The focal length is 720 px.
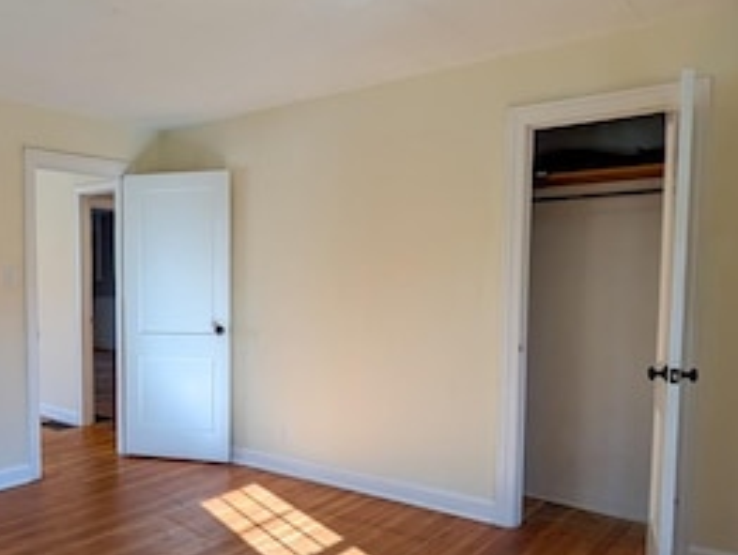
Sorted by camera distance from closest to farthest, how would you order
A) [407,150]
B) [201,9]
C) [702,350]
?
[201,9] → [702,350] → [407,150]

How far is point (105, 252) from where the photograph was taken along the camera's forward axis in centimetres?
797

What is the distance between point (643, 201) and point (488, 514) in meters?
1.84

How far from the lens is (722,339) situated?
3.67m

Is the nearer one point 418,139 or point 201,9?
point 201,9

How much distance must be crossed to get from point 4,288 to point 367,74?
8.16 feet

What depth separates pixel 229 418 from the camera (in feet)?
16.4

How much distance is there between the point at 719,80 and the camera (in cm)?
366

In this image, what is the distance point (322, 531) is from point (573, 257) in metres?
2.09

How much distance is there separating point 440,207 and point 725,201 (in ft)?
4.10

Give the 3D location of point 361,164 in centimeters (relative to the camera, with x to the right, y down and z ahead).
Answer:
(-11, -66, 450)

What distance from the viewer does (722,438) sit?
368 cm

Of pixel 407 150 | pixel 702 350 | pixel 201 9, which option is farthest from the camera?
pixel 407 150

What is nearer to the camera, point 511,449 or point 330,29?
point 330,29

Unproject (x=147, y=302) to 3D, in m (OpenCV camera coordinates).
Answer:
(-1.64, 0.19, 5.04)

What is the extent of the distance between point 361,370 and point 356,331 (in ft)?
0.80

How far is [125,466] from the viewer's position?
4.77 m

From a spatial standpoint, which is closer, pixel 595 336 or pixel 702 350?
pixel 702 350

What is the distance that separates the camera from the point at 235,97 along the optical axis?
14.7 ft

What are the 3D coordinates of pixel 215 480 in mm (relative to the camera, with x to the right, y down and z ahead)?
(-1029, 1346, 4590)

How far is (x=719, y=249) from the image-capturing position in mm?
3655

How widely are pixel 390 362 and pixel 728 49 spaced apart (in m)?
2.13

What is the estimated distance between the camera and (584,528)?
4.22m
